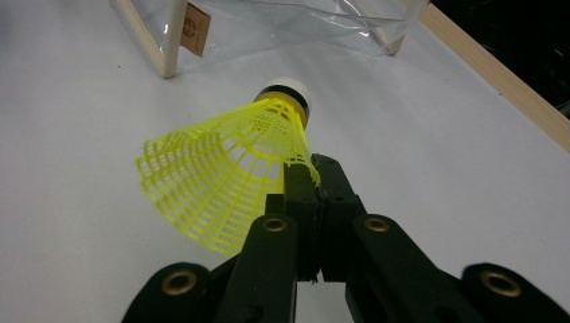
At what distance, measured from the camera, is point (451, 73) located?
0.299 m

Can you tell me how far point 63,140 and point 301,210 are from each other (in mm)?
176

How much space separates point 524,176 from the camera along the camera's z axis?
0.775 feet

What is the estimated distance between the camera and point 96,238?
153 mm

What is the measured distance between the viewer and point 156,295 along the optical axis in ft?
0.175

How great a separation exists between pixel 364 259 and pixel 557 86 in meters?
1.986

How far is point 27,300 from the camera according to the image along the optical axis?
0.133 m

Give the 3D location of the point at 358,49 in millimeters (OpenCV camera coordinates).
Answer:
(73, -111, 290)

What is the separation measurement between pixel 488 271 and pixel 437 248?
145mm

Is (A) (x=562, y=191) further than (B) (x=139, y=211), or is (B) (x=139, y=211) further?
(A) (x=562, y=191)

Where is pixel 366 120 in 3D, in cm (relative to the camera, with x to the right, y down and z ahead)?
(6.7, -3.3, 23.8)

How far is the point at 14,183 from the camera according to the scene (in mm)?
160

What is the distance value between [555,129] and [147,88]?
0.408m

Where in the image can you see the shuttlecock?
(229, 176)

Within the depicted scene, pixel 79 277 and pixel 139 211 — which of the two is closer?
pixel 79 277

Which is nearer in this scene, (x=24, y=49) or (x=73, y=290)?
(x=73, y=290)

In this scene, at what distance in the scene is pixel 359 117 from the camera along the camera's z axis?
0.784 feet

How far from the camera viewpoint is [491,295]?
5.3 cm
